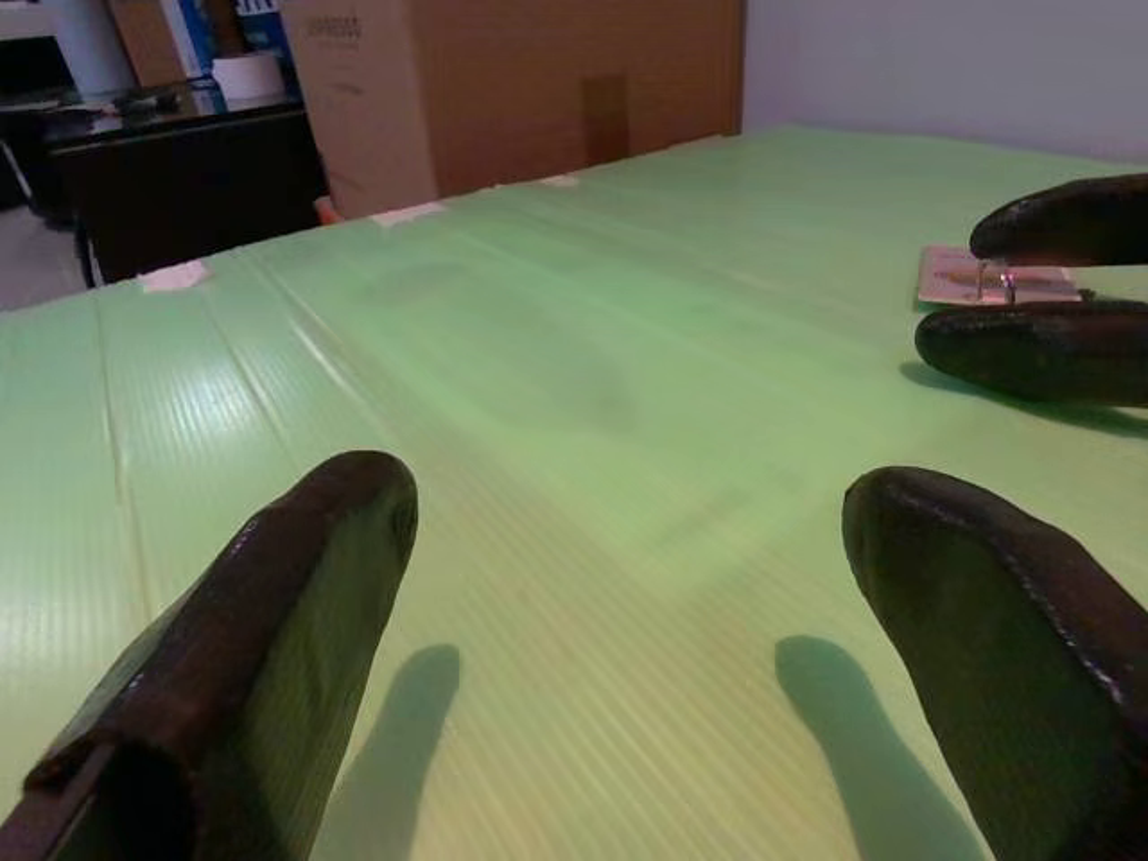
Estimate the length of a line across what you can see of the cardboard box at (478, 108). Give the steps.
Actual span ≈ 46.8 cm
Edges: (307, 108), (739, 108)
Span in the image = 739 - 307 = 432 px
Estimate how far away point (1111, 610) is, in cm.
6.2
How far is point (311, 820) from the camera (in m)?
0.071
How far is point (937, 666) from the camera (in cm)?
8.1
